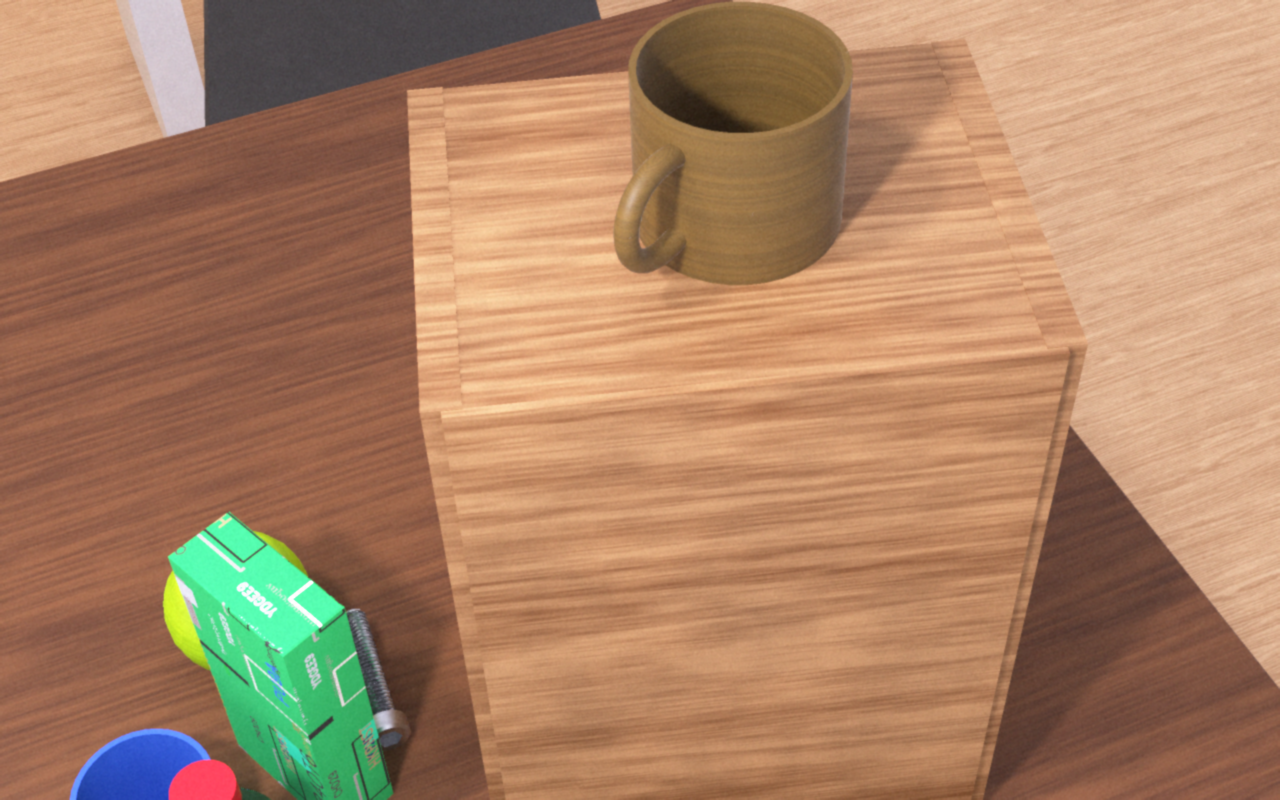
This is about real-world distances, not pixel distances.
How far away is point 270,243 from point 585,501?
25.01 inches

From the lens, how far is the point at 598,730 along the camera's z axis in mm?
837

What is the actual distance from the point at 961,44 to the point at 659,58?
0.579 ft

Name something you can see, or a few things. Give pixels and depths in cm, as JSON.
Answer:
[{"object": "bolt", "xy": [377, 685], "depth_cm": 99.1}]

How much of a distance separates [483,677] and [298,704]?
107mm

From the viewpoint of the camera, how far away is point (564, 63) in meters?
1.409

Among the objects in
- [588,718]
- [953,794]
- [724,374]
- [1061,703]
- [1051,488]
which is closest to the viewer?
[724,374]

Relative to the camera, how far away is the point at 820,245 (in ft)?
2.332

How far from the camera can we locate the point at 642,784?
87.9 cm

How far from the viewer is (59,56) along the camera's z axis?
105.95 inches

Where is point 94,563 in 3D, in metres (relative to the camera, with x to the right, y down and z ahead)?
(-0.338, 0.101, 1.079)

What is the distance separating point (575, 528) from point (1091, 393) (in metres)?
1.553

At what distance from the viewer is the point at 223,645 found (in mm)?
881

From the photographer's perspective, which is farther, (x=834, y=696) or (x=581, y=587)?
(x=834, y=696)

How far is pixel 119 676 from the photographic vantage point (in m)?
1.022

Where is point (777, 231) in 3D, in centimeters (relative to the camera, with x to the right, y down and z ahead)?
(5.4, -6.7, 68.9)

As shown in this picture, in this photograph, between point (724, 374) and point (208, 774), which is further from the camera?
point (208, 774)

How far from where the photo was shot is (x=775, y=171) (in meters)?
0.665
